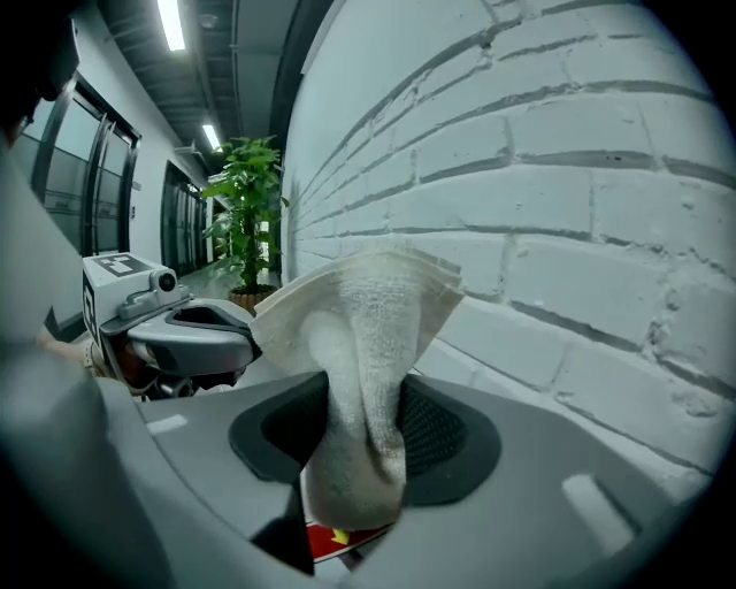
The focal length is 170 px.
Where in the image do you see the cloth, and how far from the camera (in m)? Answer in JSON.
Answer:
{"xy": [368, 311], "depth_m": 0.082}

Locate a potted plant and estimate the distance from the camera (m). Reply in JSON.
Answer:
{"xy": [244, 183], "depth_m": 0.767}

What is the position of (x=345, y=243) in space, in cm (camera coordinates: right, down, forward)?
(-4.7, -11.7, 38.9)

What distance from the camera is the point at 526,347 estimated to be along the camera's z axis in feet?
0.356

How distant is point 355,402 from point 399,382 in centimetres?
2.3

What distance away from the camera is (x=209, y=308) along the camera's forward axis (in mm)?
122

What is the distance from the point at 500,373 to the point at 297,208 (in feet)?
3.675

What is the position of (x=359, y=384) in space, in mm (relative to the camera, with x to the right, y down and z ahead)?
(-3, 43, 78)

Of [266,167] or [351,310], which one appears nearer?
[351,310]

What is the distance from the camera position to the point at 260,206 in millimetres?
880

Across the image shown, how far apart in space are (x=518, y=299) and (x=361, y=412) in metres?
0.140

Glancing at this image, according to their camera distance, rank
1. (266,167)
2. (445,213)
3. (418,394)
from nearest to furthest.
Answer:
(418,394)
(445,213)
(266,167)

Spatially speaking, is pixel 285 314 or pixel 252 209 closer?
pixel 285 314

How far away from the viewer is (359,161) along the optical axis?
29.9cm

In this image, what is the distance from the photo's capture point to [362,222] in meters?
0.314

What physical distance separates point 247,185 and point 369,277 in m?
1.153

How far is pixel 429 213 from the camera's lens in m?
0.183

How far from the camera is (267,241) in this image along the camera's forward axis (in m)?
1.003

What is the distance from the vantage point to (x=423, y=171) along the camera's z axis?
0.178 meters
